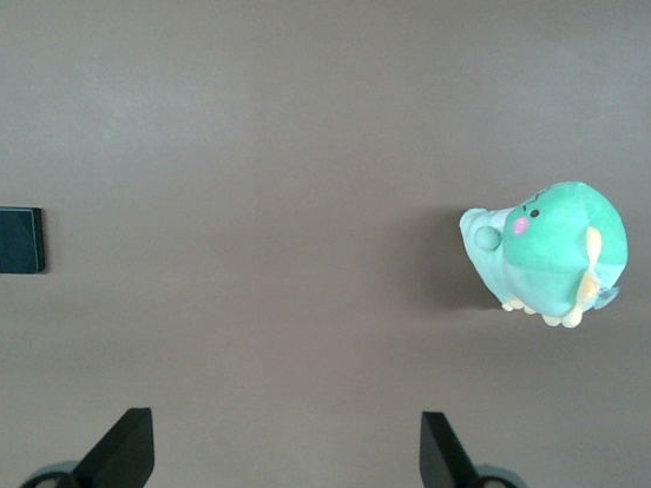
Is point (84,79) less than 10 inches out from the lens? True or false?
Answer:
False
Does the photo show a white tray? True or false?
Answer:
False
